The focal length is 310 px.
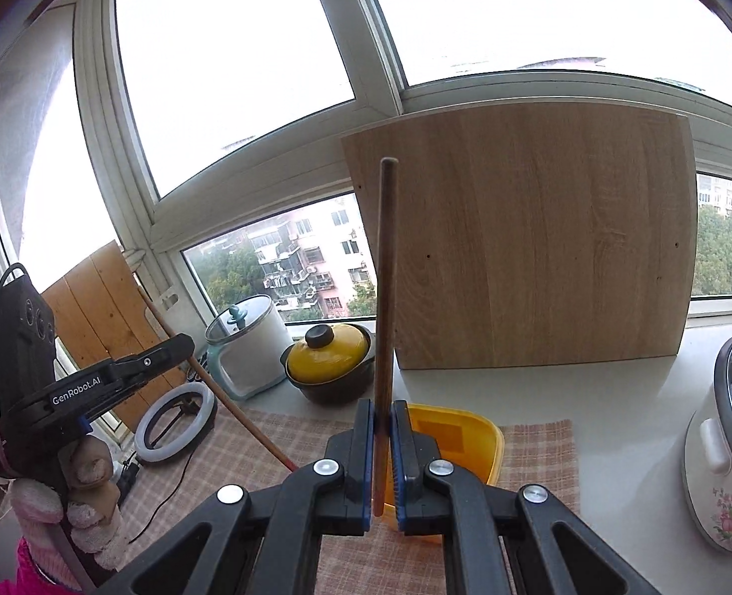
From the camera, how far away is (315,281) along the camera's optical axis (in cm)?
70.3

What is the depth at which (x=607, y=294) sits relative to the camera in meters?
0.363

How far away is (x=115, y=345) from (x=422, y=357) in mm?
730

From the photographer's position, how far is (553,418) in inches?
14.15

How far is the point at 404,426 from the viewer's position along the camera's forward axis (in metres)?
0.097

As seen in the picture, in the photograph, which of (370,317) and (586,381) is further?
(370,317)

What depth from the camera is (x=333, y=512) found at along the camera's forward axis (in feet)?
0.206

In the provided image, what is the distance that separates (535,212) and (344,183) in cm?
30.8

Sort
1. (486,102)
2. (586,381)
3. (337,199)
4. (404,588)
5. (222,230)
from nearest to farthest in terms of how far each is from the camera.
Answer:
(404,588), (486,102), (586,381), (337,199), (222,230)

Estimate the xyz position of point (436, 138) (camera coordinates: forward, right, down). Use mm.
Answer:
(372, 93, -219)

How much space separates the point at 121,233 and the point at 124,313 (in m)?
0.235

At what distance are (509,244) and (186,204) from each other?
665 millimetres

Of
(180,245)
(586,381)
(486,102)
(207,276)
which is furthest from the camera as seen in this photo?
(207,276)

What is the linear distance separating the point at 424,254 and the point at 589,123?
0.320 m

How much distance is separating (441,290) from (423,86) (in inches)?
13.17

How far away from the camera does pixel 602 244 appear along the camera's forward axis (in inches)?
13.39

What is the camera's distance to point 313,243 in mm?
655

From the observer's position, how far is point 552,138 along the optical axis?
0.312 meters

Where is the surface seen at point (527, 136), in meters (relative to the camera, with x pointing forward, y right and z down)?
(0.326, 0.208, -0.218)

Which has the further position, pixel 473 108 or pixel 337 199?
pixel 337 199

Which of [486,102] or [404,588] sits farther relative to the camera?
[486,102]

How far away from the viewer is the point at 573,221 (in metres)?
0.347

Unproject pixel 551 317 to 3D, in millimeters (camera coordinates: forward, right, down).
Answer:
(415, 287, 26)
